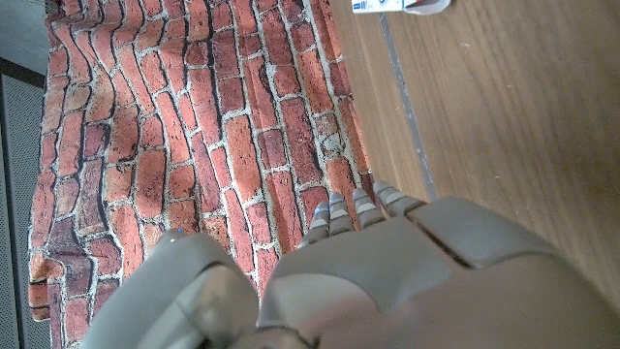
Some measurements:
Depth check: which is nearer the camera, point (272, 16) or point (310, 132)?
Going with point (310, 132).
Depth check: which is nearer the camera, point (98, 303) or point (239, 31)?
Going with point (98, 303).
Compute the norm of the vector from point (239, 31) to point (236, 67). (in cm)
About 14.2 cm apart.
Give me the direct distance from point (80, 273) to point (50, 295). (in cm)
Around 7.5 cm, point to point.
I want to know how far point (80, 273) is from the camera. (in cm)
Depth: 51.6 cm.
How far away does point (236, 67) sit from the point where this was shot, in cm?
Looks like 54.4 cm.
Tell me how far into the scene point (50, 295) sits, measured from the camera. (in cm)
About 50.7 cm.
